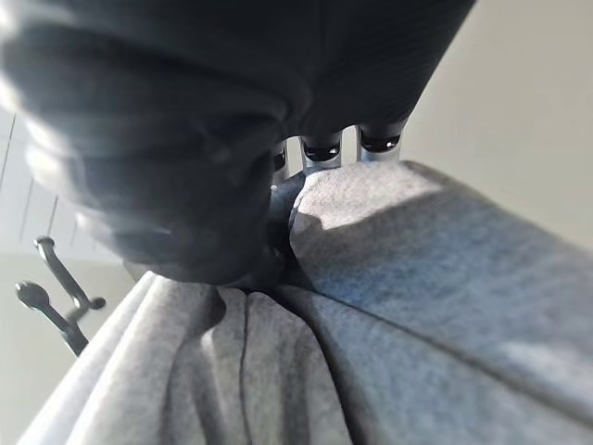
Input: i need the depth for the spot at pixel [460, 217]
Output: 8.1 cm
Input: i need the depth for the spot at pixel [577, 360]
Output: 5.3 cm
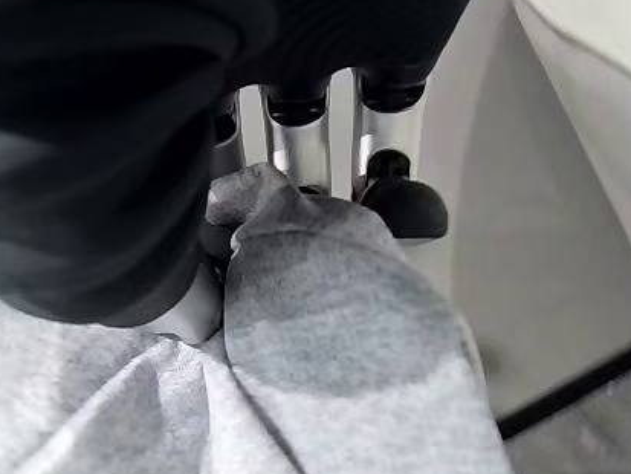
Input: i need the depth for the spot at pixel [281, 308]
Output: 10.9 cm
Input: i need the depth for the spot at pixel [410, 324]
Output: 10.6 cm
